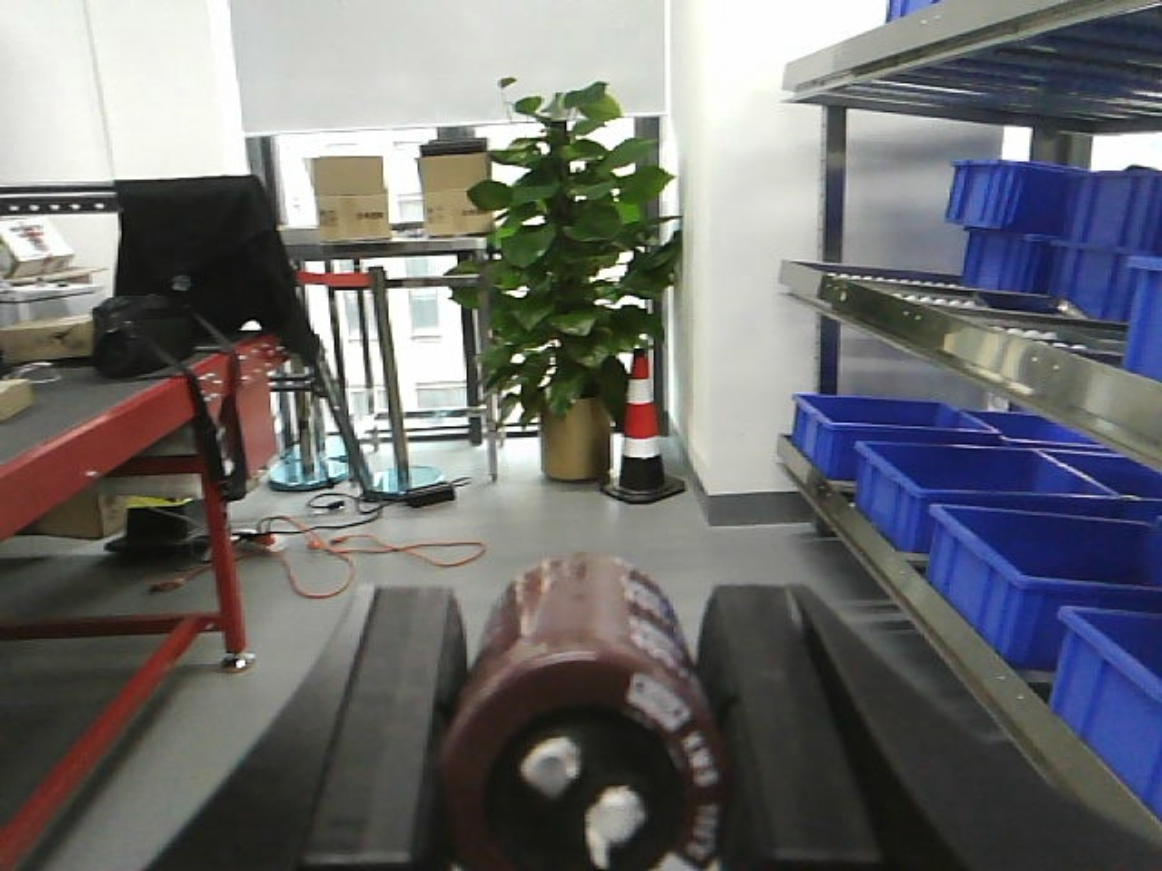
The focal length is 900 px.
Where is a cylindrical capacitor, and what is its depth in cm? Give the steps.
Pixel: (578, 737)
Endpoints: (454, 713), (709, 713)
Size in pixels = 709 - 454 = 255 px
Physical size ≈ 2.5 cm
Depth = focal length · physical size / size in pixels = 900 · 2.5 / 255 = 8.8 cm
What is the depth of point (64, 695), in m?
1.915
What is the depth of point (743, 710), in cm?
8.7
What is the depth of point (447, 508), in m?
2.985
